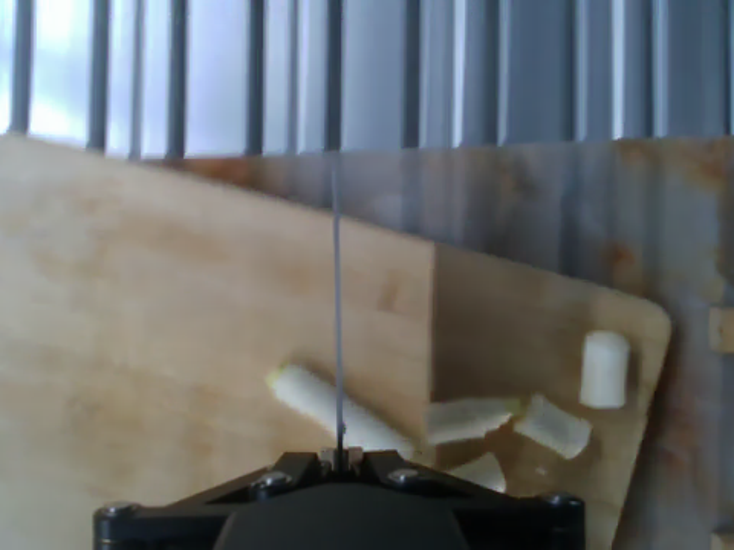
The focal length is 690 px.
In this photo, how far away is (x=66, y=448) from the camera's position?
33.0 centimetres

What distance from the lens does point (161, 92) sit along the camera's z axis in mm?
351

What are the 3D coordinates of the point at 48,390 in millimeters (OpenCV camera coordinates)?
(-153, 55, 330)

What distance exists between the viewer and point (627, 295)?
333 millimetres

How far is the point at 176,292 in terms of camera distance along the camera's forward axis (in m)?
0.330

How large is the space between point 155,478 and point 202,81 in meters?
0.198

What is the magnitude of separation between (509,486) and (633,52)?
22.4 centimetres

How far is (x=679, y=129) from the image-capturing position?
35.2cm

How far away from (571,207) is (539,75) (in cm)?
6.9

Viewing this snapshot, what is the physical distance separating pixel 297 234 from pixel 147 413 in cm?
11.2

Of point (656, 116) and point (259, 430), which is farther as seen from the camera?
point (656, 116)

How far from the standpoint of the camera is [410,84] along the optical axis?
13.86 inches

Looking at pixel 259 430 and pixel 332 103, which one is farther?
pixel 332 103

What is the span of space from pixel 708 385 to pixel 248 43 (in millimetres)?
288

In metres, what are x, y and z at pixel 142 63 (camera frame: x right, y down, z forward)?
(-0.115, -0.108, 0.352)

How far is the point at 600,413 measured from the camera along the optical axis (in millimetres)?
329

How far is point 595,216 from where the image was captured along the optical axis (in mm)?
349

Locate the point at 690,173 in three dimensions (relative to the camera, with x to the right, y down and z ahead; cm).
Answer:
(16.2, -5.1, 35.0)

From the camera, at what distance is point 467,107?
1.154 ft

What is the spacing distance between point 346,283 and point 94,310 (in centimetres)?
12.2
